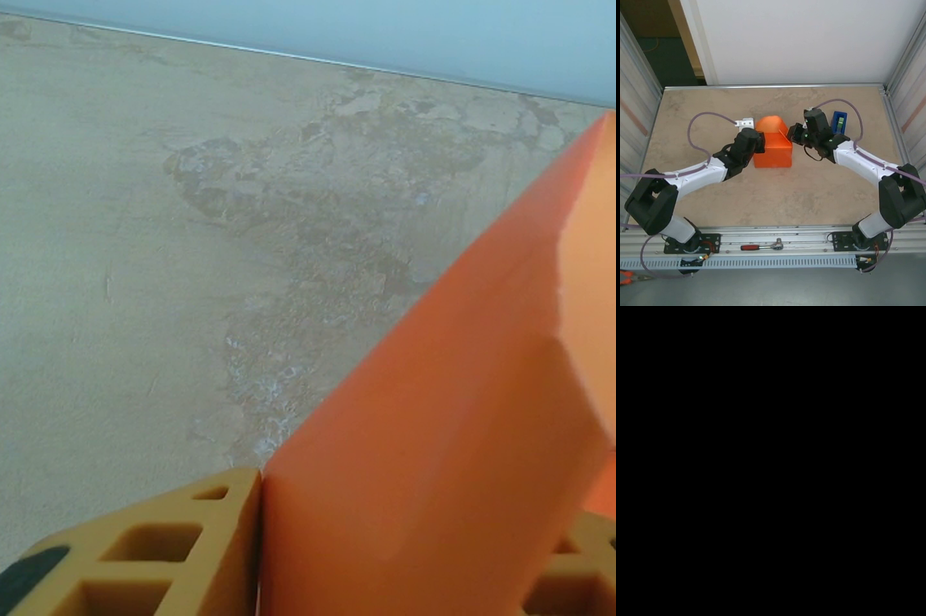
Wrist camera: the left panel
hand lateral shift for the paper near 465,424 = Right 1.4 centimetres
